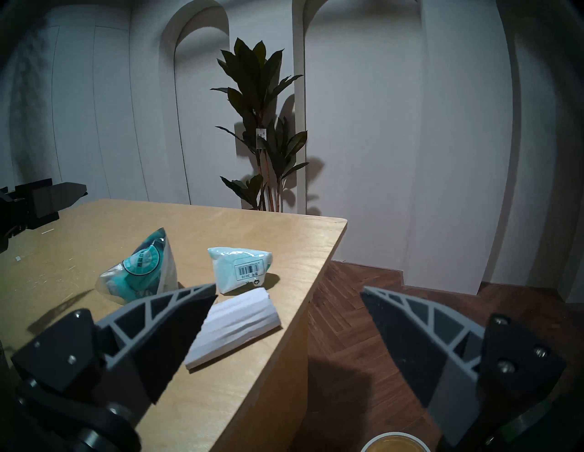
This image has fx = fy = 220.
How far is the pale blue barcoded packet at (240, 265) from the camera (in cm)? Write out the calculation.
True size ≈ 7.7 cm
Edge pixels: (213, 271), (272, 260)
Size in pixels = √((272 - 213)² + (271 - 260)²) = 60 px
Distance from the camera = focal length × true size / size in pixels = 220 × 7.7 / 60 = 28.2 cm
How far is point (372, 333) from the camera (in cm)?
110.5
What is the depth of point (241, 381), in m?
0.17
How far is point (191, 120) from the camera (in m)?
1.97
